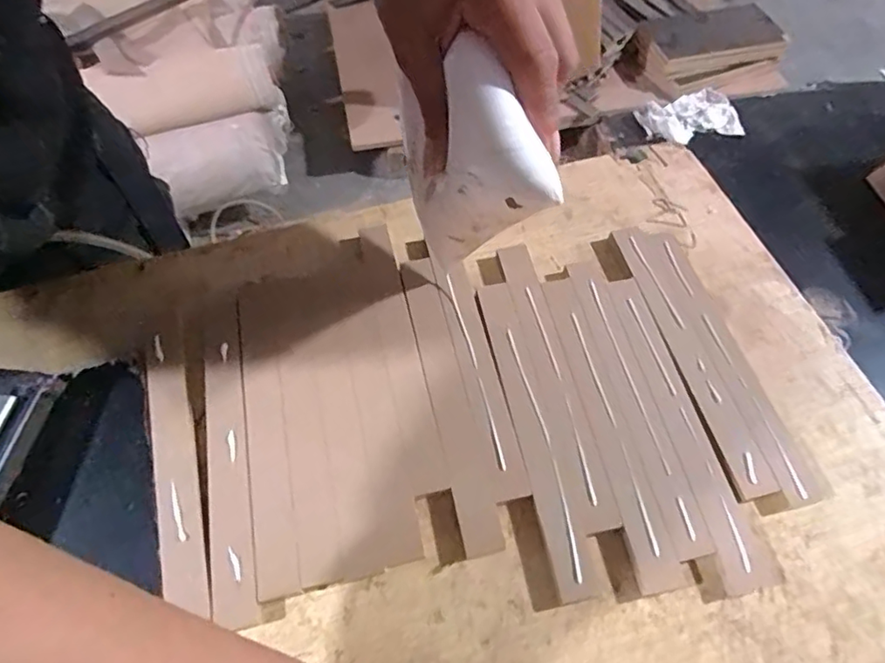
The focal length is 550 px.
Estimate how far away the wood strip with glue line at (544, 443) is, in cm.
30.3
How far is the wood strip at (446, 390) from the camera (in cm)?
31.3
